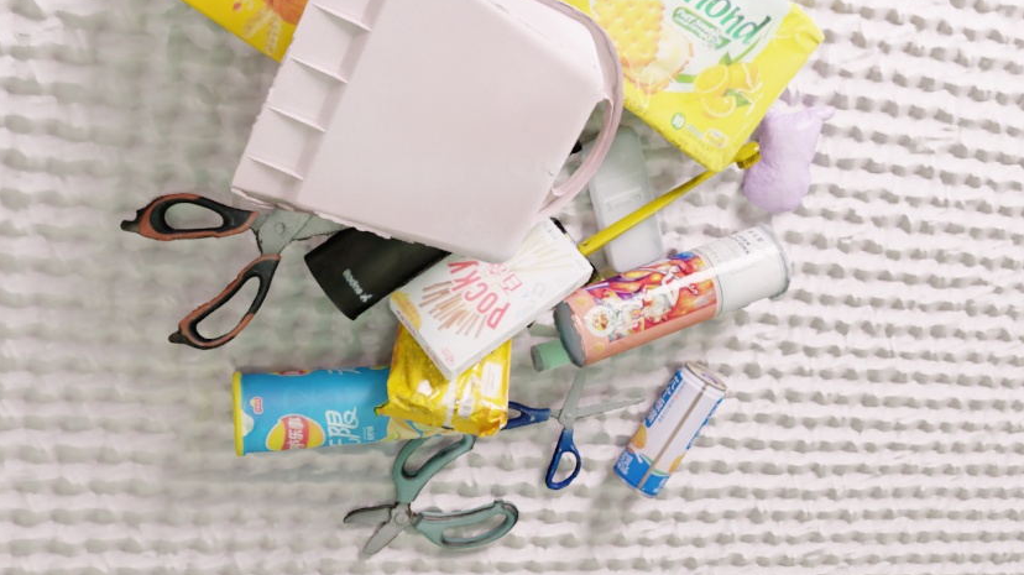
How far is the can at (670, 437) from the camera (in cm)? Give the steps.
Edge pixels: (708, 370), (630, 487)
Actual span across the view ~ 13.9 cm
Span in the image = sqrt((708 - 630)**2 + (487 - 370)**2) = 141 px
Focal length ~ 1130 px
Distance from the camera = focal length * actual span / span in the image = 1130 * 13.9 / 141 = 111.4 cm
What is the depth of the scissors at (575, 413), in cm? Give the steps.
Edge pixels: (636, 397), (554, 490)
Actual span across the view ~ 11.8 cm
Span in the image = sqrt((636 - 554)**2 + (490 - 397)**2) = 124 px
Distance from the camera = focal length * actual span / span in the image = 1130 * 11.8 / 124 = 107.5 cm
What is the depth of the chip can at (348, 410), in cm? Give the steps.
Edge pixels: (233, 439), (439, 429)
Actual span across the view ~ 18.1 cm
Span in the image = sqrt((439 - 233)**2 + (439 - 429)**2) = 206 px
Distance from the camera = focal length * actual span / span in the image = 1130 * 18.1 / 206 = 99.3 cm
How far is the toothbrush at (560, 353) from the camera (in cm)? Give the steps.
Edge pixels: (531, 361), (708, 315)
Actual span across the view ~ 17.4 cm
Span in the image = sqrt((708 - 531)**2 + (361 - 315)**2) = 183 px
Distance from the camera = focal length * actual span / span in the image = 1130 * 17.4 / 183 = 107.4 cm
